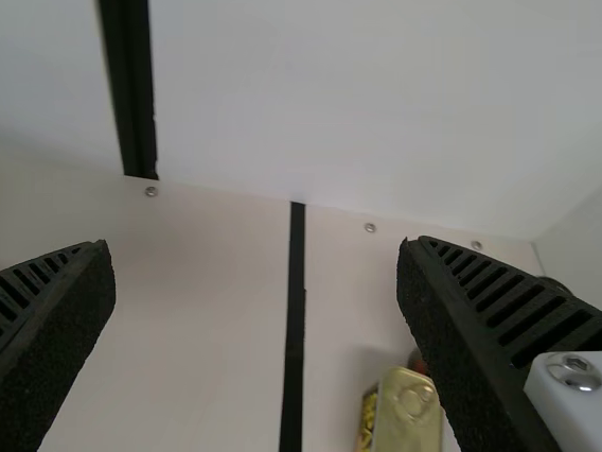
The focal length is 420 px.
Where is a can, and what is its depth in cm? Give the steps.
Pixel: (399, 438)
Opposite edges: (360, 422), (441, 425)
Apparent span = √((441 − 360)² + (425 − 422)²) = 81 px
Actual span ≈ 6.4 cm
Depth = focal length × actual span / apparent span = 420 × 6.4 / 81 = 33.2 cm
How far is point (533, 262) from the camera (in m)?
0.522
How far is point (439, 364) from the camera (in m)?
0.087
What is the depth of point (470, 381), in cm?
7.2
